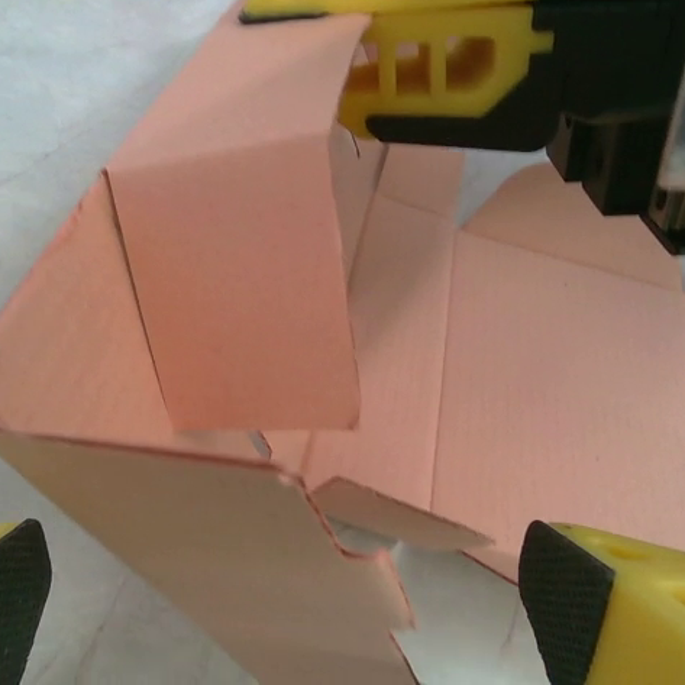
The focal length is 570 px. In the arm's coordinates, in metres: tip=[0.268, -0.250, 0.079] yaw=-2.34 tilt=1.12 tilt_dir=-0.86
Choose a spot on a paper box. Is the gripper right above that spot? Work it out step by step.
Paper box: at (230, 280)
Where the gripper would land: (238, 628)
Gap right in the picture ≈ -0.014 m
Gap up in the picture ≈ 0.033 m
Picture right, in the arm's axes = (cos(yaw), sin(yaw)) = (cos(-2.34), sin(-2.34)) = (-0.696, -0.718)
Picture up, in the arm's axes = (-sin(yaw), cos(yaw)) = (0.718, -0.696)
Move = gap right × picture right + gap up × picture up = -0.014 × (-0.696, -0.718) + 0.033 × (0.718, -0.696) = (0.033, -0.013) m
Target = tip + move = (0.268, -0.250) + (0.033, -0.013) = (0.301, -0.263) m
Length of the move = √(0.033² + (-0.013)²) = 0.035 m
Lined up (within 0.02 m)? 0.035 ≥ 0.02, so no
